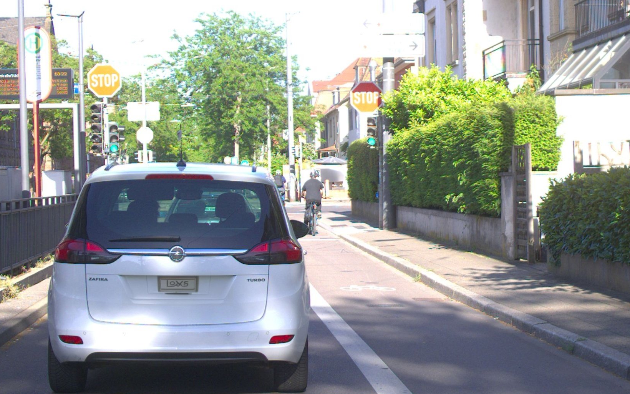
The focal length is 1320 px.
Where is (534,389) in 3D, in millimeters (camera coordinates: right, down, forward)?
(1634, 1420, 9788)

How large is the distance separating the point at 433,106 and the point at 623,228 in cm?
1735

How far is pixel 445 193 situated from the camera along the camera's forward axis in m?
28.0

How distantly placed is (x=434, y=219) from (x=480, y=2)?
44.6 feet

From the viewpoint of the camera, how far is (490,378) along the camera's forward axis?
10121 millimetres

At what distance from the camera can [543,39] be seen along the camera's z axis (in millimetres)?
41330

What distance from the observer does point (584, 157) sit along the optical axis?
21.2m

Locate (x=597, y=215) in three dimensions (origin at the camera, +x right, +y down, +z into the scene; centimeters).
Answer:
(347, 22, 1611)

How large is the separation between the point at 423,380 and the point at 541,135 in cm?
1171

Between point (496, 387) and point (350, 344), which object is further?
point (350, 344)

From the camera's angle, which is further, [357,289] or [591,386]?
[357,289]

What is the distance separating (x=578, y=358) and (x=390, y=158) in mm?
27250

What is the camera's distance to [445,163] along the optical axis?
27593 mm

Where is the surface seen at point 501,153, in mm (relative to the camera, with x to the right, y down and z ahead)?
(3085, -723, 21751)

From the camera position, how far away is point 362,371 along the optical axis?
1050 cm

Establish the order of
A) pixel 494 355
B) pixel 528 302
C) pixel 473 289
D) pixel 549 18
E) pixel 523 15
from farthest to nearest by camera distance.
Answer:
pixel 523 15, pixel 549 18, pixel 473 289, pixel 528 302, pixel 494 355

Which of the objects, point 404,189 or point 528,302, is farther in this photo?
point 404,189

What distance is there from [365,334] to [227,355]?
482cm

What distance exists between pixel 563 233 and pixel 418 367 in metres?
7.70

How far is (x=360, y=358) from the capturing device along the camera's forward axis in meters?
11.2

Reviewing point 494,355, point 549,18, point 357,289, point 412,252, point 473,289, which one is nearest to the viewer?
point 494,355

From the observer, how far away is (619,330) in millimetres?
12282

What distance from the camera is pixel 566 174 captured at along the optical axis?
2117 cm
